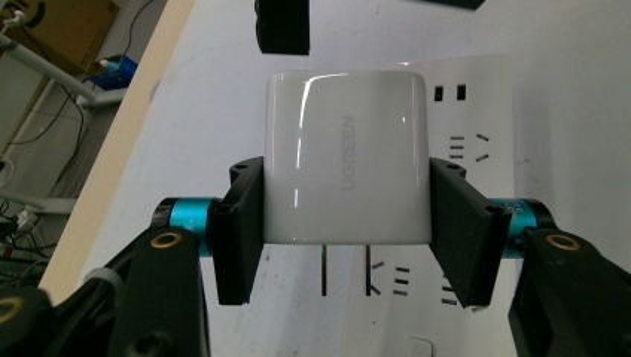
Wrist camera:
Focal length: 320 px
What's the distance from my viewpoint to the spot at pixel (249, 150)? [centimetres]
It's 29.9 centimetres away.

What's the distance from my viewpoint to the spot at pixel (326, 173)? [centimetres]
It's 7.9 centimetres away.

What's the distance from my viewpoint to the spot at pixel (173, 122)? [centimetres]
It's 35.6 centimetres away.

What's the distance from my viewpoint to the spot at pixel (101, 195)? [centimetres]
It's 37.3 centimetres away.

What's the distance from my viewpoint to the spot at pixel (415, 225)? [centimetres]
It's 8.0 centimetres away.

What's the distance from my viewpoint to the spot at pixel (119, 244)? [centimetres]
It's 31.7 centimetres away.

